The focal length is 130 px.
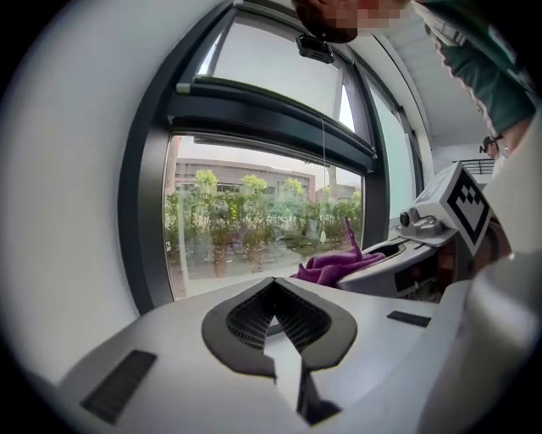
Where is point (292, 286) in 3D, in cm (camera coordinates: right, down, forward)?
(1.6, 5.3, 8.8)

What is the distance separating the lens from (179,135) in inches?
10.59

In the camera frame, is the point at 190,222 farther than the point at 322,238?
No

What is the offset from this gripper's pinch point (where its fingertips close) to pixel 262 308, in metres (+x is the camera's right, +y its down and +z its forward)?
(-0.015, 0.015, -0.027)

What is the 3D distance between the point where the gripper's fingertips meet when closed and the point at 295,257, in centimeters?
38.4

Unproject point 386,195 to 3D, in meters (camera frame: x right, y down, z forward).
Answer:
(0.574, -0.104, 0.509)

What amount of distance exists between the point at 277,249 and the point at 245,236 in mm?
124

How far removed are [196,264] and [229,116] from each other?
1.333ft

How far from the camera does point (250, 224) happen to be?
0.39 m

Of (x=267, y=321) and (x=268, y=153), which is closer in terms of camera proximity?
(x=267, y=321)

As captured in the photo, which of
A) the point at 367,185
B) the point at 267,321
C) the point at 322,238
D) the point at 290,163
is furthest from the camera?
the point at 367,185

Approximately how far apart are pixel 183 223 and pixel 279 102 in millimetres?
419

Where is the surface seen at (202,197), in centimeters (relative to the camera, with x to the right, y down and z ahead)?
(-19.0, -5.3, 32.6)

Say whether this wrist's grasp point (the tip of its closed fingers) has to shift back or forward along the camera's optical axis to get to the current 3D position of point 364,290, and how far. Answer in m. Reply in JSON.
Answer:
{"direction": "back", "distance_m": 0.020}

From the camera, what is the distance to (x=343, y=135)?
39.1cm

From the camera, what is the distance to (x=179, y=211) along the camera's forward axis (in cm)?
30.2

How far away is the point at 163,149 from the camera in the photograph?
235 millimetres

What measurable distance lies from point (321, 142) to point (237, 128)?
0.26 meters

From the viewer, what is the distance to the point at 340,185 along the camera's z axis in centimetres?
54.5

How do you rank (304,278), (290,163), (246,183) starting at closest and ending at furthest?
(304,278), (246,183), (290,163)

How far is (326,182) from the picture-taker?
50.6cm

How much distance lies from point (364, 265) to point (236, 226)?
13.03 inches

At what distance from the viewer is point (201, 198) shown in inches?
12.79

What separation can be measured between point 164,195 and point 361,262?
0.42 metres

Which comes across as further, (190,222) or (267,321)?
(190,222)

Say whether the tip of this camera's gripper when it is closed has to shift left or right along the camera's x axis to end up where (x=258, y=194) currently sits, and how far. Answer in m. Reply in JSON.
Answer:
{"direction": "left", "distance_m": 0.048}

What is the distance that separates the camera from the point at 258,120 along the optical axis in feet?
0.92
